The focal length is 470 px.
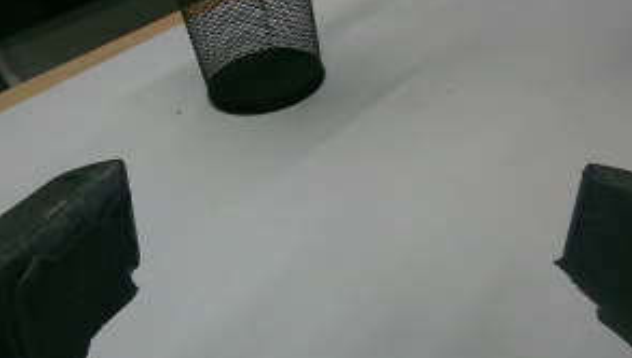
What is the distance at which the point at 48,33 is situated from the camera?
5.003 feet

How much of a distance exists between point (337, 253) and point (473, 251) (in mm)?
56

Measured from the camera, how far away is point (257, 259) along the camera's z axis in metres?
0.21

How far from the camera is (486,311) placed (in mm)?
168

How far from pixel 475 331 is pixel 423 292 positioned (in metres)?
0.02

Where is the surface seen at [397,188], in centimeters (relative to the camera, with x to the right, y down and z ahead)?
(4.0, 0.5, 22.8)

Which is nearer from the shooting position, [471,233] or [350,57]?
[471,233]

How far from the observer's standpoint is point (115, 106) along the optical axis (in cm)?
34.5

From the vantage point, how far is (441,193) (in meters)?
0.22

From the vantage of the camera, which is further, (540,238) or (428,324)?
(540,238)

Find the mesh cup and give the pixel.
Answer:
(251,33)

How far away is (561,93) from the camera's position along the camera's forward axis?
0.27m

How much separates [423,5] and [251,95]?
0.19 meters

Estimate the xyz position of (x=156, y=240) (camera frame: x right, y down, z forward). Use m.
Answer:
(-0.077, 0.030, 0.225)

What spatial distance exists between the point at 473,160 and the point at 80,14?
1722mm

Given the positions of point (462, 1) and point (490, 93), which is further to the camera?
point (462, 1)

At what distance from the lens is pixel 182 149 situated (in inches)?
11.25

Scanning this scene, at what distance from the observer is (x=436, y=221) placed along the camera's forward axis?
8.14 inches
